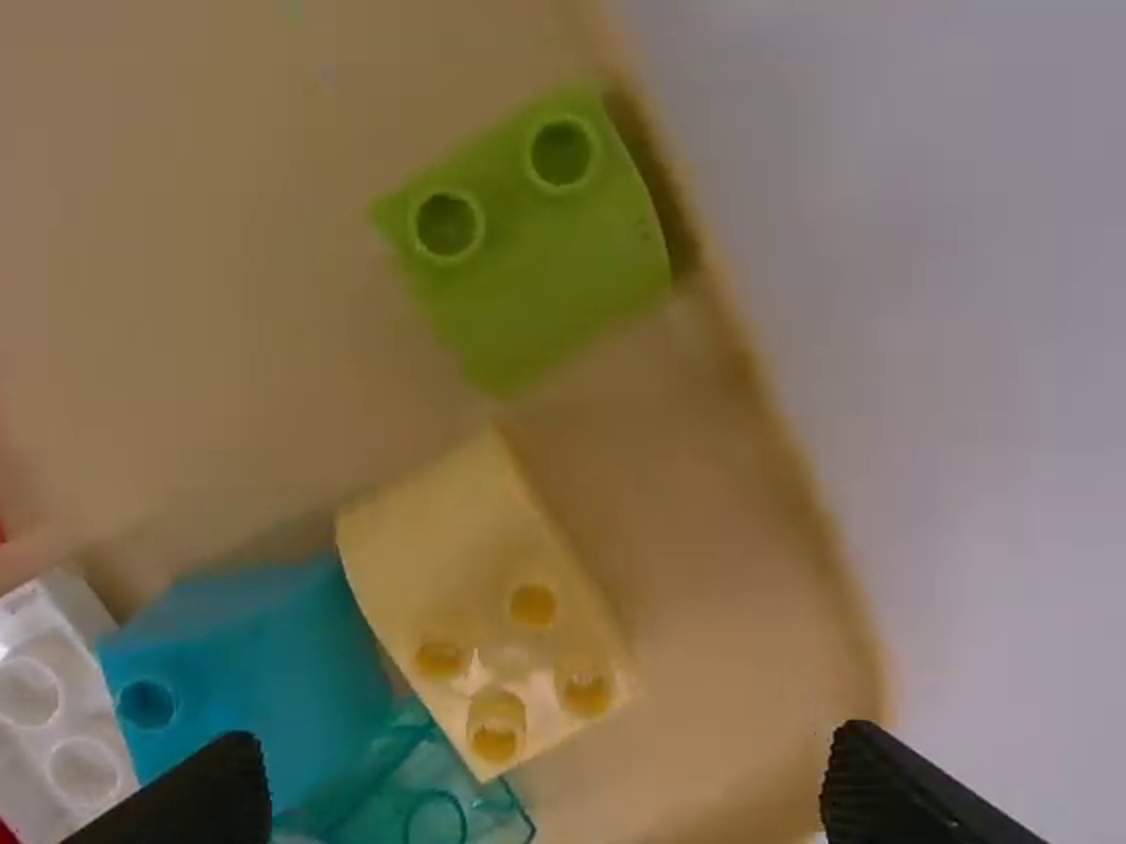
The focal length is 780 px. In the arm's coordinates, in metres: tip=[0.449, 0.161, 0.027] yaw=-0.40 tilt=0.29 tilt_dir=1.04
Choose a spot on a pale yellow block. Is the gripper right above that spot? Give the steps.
Pale yellow block: at (459, 581)
Spot straight below the gripper: (541, 671)
Error right in the picture ≈ -0.013 m
Error up in the picture ≈ 0.015 m
Picture right, in the arm's axes = (cos(yaw), sin(yaw)) = (cos(-0.40), sin(-0.40)) = (0.921, -0.389)
Picture up, in the arm's axes = (-sin(yaw), cos(yaw)) = (0.389, 0.921)
Move = error right × picture right + error up × picture up = -0.013 × (0.921, -0.389) + 0.015 × (0.389, 0.921) = (-0.006, 0.019) m
Target = tip + move = (0.449, 0.161) + (-0.006, 0.019) = (0.443, 0.180) m
Length of the move = √((-0.006)² + 0.019²) = 0.01992 m
Lined up (within 0.02 m)? 0.01992 < 0.02, so yes
